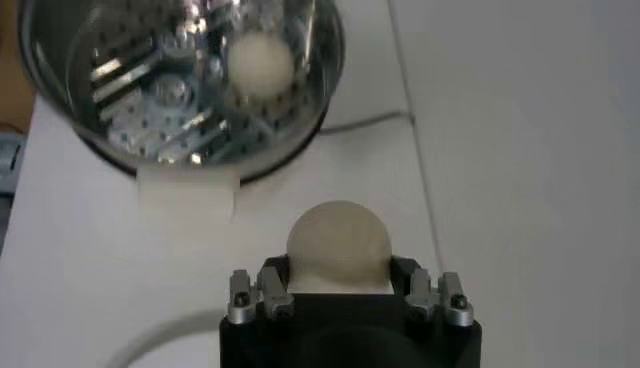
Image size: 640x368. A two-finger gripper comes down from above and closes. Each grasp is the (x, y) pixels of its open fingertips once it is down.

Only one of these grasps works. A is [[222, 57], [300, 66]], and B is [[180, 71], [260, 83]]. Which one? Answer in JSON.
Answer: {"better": "A", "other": "finger_hits_object"}

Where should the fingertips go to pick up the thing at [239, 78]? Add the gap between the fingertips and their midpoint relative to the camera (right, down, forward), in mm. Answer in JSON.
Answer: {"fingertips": [[222, 62], [299, 70]], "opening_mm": 88, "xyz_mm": [-72, -137, 377]}

